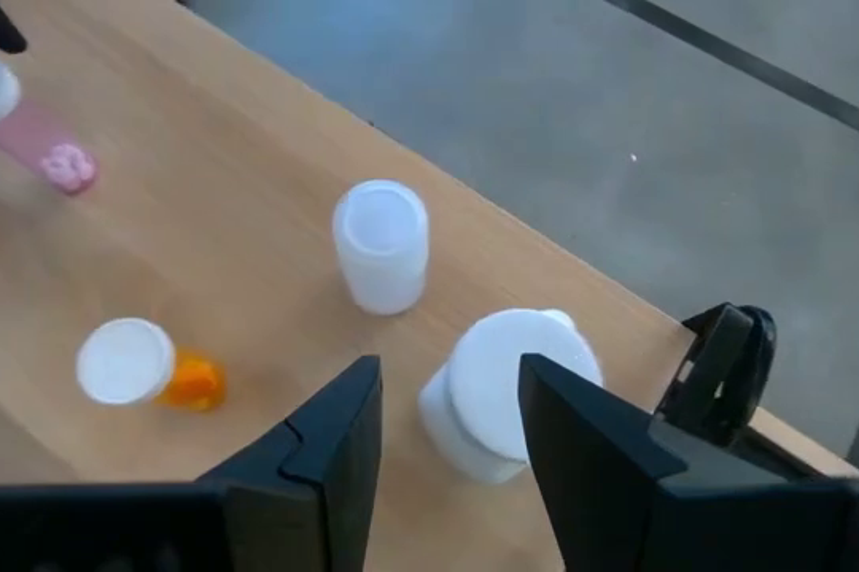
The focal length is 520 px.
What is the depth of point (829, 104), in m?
1.468
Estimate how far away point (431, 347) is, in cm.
21.7
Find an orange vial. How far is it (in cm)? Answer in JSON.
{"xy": [136, 371], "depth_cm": 15.2}
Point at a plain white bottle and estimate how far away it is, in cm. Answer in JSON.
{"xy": [379, 220], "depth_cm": 16.9}
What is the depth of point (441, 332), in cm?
21.9
